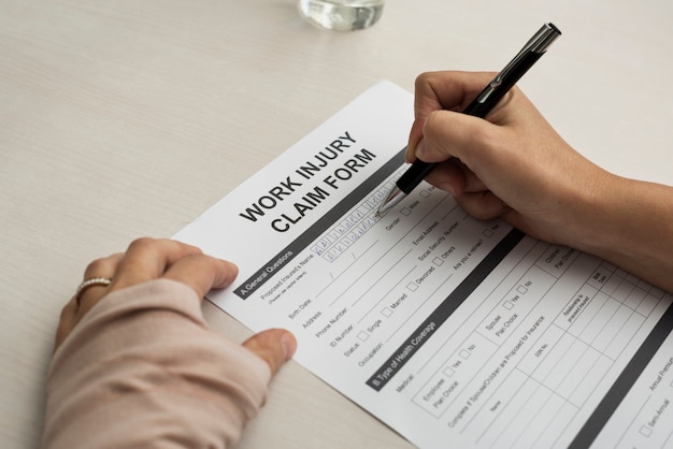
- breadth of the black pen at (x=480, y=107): 9 millimetres
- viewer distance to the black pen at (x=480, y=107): 525 millimetres
